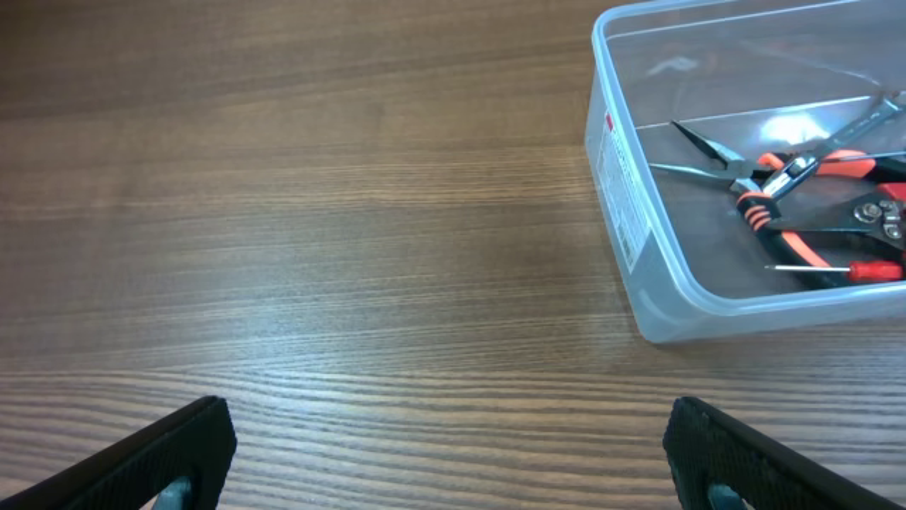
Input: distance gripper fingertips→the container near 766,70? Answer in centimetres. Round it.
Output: 34 cm
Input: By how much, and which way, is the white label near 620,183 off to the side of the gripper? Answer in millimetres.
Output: 92 mm right
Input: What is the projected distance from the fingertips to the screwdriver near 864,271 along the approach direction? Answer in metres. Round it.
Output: 0.16 m
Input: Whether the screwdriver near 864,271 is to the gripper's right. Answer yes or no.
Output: yes
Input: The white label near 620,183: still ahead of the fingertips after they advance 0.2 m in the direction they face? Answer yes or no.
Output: no
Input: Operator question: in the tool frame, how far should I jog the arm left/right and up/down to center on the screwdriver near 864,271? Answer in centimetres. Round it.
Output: 24 cm right / 5 cm down
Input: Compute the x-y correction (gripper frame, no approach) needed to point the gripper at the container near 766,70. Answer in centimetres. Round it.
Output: 21 cm right / 5 cm up
